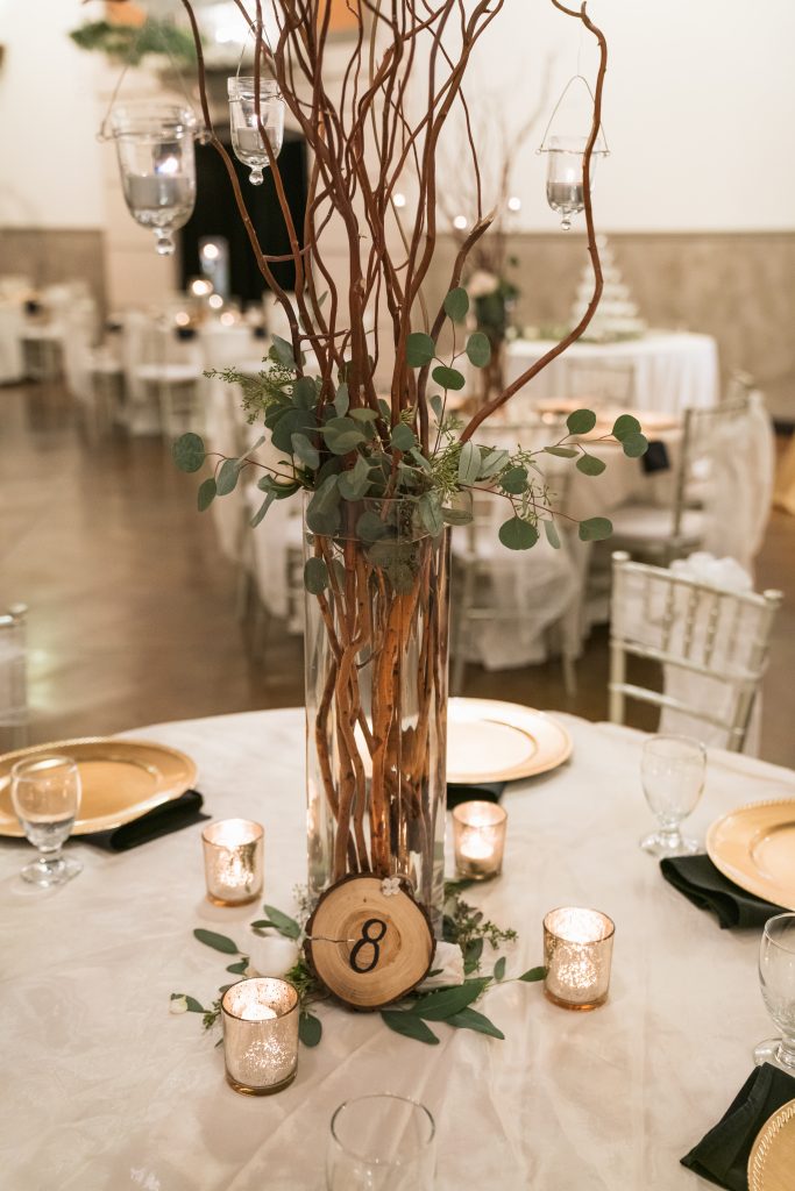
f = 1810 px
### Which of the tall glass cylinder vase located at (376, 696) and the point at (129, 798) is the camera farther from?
the point at (129, 798)

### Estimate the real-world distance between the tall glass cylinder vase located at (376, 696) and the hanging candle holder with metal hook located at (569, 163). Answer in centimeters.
60 cm

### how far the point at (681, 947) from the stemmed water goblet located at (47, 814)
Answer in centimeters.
72 cm

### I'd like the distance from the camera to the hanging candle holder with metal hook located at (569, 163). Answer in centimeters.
192 cm

